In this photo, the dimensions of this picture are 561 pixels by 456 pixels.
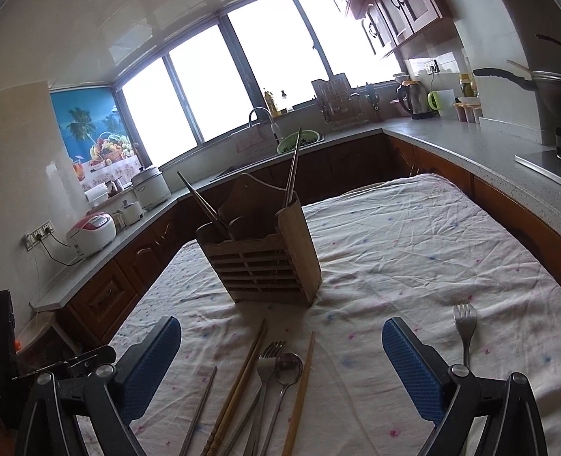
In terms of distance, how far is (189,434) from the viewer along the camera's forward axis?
0.624 feet

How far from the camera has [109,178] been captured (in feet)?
6.005

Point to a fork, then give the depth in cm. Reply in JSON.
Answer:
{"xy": [262, 386], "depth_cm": 23.1}

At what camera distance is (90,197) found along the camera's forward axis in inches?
58.23

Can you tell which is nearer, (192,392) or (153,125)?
(192,392)

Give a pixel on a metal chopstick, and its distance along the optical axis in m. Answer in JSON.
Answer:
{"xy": [195, 418], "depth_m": 0.209}

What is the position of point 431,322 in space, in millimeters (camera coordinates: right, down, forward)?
(167, 101, 224)

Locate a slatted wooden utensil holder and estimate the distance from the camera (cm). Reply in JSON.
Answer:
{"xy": [264, 252], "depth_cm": 31.6}

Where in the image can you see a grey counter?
(489, 150)

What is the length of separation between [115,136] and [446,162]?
8.584ft

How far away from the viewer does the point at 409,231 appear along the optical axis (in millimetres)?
396

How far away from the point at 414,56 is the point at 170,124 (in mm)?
2278

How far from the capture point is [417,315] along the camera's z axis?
9.57 inches

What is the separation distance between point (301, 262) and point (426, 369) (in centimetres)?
25.8

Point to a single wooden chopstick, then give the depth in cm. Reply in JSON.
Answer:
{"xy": [297, 405], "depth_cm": 19.9}

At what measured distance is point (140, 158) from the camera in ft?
7.496

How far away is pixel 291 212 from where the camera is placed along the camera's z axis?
12.31 inches

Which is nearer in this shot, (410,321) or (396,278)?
(410,321)

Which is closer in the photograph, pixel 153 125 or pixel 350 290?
pixel 350 290

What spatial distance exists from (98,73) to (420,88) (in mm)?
2701

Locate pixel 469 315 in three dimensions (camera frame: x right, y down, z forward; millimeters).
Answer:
(200, 88, 197)

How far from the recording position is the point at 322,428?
0.553 feet

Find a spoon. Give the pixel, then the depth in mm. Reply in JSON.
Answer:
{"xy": [284, 378], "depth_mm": 231}
